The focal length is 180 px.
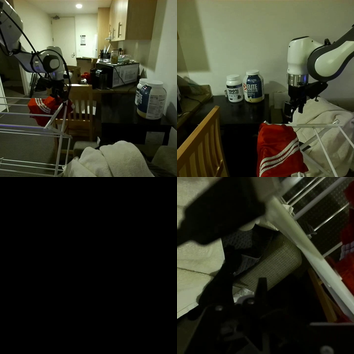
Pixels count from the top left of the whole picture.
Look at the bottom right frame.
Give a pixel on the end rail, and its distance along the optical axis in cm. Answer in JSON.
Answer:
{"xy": [339, 285], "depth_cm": 19.3}

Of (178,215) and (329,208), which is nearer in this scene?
(178,215)

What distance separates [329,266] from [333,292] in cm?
3.5

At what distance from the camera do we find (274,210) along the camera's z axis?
17.0cm

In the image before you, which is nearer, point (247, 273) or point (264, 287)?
point (264, 287)

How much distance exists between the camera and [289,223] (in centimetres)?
17.3

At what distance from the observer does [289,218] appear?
17.3 cm

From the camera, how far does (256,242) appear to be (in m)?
0.617

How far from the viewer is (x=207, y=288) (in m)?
0.505

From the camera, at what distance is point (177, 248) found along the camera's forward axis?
1.325 feet

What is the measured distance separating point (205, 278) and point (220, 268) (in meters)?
0.048

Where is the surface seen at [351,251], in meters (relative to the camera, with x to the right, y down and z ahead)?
(0.107, -0.018, 0.214)

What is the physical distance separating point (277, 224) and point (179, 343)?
2.349ft

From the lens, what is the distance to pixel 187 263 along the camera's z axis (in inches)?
17.49

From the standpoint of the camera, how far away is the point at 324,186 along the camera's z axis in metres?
1.050

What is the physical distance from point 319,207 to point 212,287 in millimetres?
818

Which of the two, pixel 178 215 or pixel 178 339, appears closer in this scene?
pixel 178 215

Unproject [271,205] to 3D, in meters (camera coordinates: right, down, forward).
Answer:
(0.006, -0.056, 0.168)
